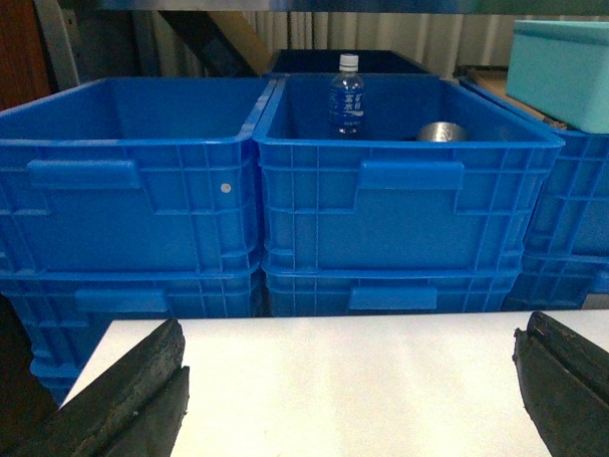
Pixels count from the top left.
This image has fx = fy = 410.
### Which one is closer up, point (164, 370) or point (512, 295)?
The nearer one is point (164, 370).

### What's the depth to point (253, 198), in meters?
Point (253, 198) sits about 0.457 m away.

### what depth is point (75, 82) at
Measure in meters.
Approximately 0.751 m.

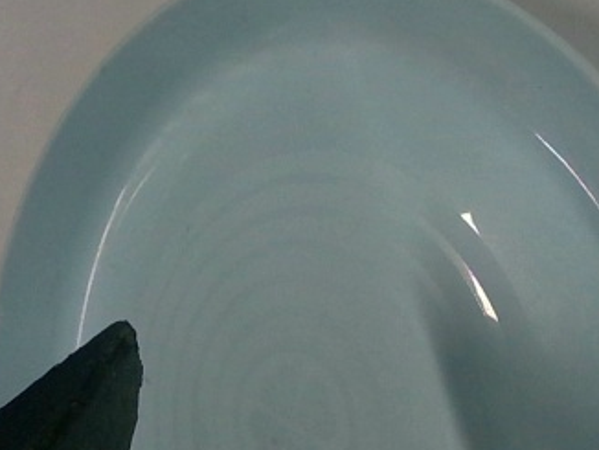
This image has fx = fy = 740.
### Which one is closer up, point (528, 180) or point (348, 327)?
The nearer one is point (528, 180).

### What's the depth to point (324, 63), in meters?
Point (324, 63) sits about 0.155 m away.

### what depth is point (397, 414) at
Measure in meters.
Approximately 0.137 m.

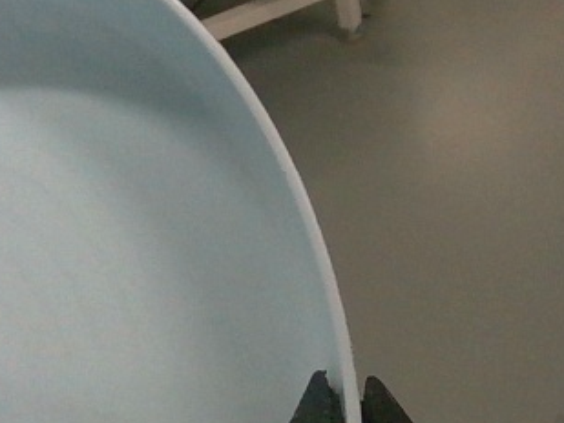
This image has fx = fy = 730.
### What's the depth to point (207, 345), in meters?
Point (207, 345) sits about 0.106 m away.

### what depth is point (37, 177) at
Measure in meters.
Approximately 0.134 m.

